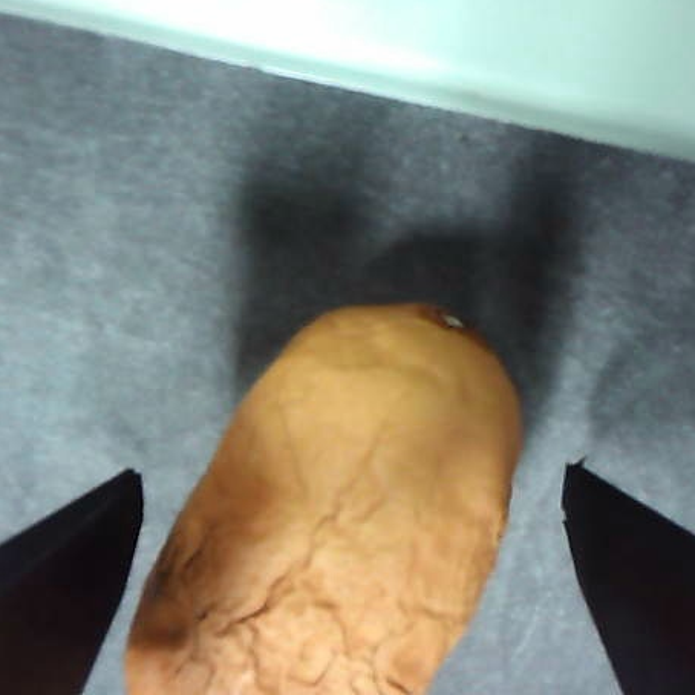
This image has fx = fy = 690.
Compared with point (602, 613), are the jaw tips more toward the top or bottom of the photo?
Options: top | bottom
top
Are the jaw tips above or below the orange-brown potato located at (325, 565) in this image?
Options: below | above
above
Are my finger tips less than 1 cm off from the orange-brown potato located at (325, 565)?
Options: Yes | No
No
